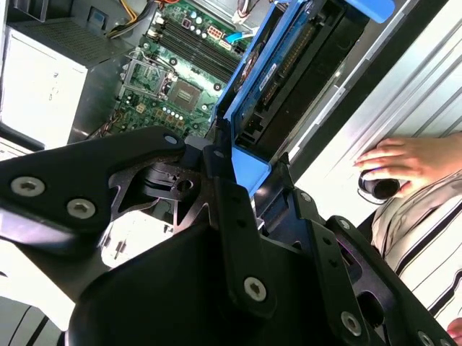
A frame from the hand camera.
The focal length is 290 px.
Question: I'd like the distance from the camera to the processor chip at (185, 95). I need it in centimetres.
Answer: about 44.7 centimetres

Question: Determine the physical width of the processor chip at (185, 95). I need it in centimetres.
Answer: about 4.1 centimetres

